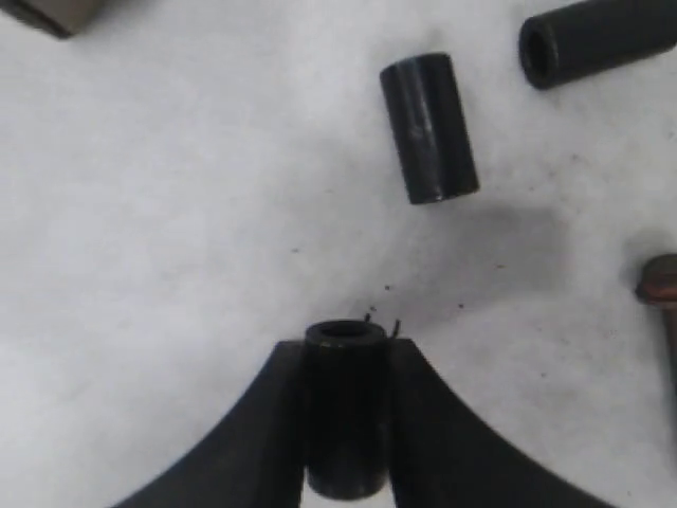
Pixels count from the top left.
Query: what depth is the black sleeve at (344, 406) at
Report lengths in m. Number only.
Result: 0.103
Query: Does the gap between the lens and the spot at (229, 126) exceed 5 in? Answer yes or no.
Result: yes
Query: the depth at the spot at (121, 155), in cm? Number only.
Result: 17.2
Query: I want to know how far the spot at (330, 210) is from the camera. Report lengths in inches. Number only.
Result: 7.0
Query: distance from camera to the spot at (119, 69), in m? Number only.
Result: 0.170
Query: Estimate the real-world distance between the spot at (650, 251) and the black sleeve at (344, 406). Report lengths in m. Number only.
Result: 0.142
